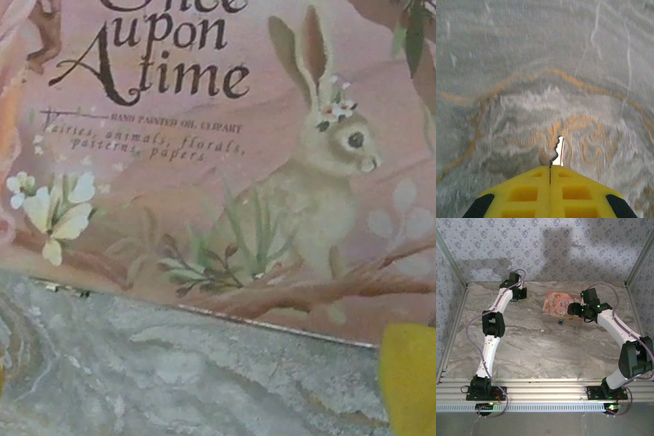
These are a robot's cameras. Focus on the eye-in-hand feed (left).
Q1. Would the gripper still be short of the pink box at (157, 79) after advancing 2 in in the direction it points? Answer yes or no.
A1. yes

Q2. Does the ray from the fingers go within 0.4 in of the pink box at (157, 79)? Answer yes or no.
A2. no

